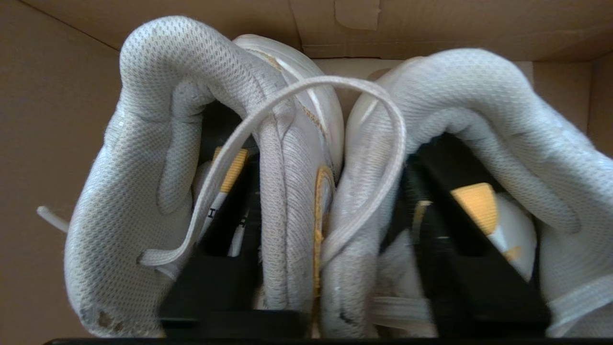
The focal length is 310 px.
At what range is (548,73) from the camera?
178 mm

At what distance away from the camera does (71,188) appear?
20.1 centimetres

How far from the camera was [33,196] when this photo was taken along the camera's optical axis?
18.0 cm

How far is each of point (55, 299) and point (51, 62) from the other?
0.486ft

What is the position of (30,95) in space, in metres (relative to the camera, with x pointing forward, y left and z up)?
(0.178, 0.162, 0.045)

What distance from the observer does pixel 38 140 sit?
18.2cm

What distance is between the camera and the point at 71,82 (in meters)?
0.200

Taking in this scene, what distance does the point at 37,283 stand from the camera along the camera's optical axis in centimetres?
18.2

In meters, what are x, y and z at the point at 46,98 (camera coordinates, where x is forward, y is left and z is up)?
(0.186, 0.160, 0.046)

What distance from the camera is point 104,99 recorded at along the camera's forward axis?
0.219 m

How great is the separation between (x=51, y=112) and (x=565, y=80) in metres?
0.304

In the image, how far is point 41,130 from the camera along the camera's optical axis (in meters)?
0.184

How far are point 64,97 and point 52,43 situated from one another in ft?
0.108

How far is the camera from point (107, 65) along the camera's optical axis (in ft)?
0.722

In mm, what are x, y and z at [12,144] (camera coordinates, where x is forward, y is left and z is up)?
(169, 164, 16)

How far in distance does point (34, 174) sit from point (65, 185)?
0.065 feet

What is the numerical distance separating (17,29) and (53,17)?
0.081ft

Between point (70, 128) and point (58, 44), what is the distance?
0.052m
